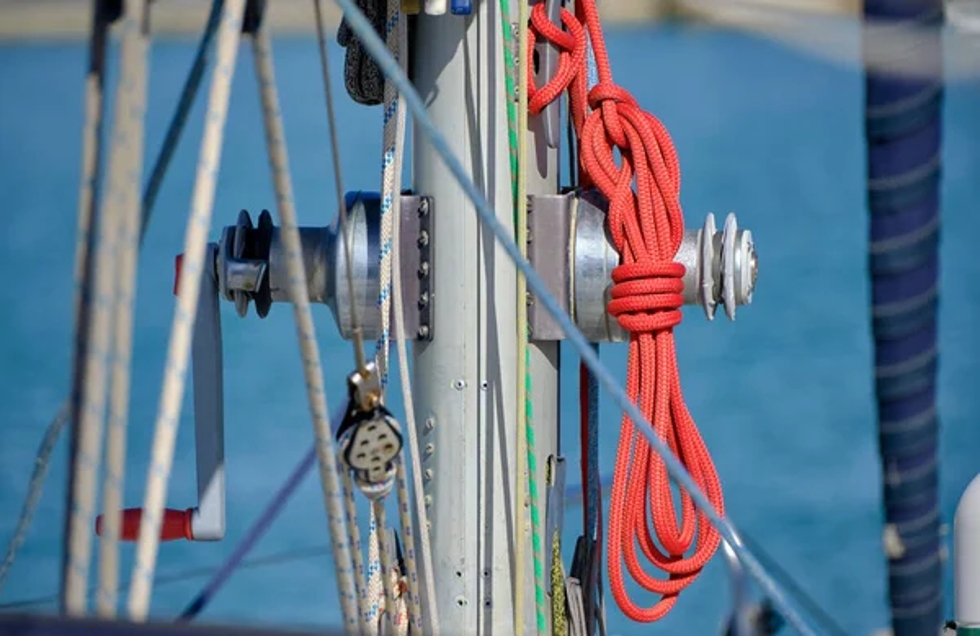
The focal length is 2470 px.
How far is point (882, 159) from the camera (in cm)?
173.7
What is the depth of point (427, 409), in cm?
212.1
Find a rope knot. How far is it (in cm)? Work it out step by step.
Pixel: (647, 296)
Edges: (610, 314), (683, 277)
Size in the image = sqrt((683 - 610)^2 + (314 - 277)^2) = 82 px
Real size ≈ 7.0 cm
Depth = focal length * real size / size in the image = 2470 * 7.0 / 82 = 210.9 cm
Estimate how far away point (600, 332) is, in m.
2.146
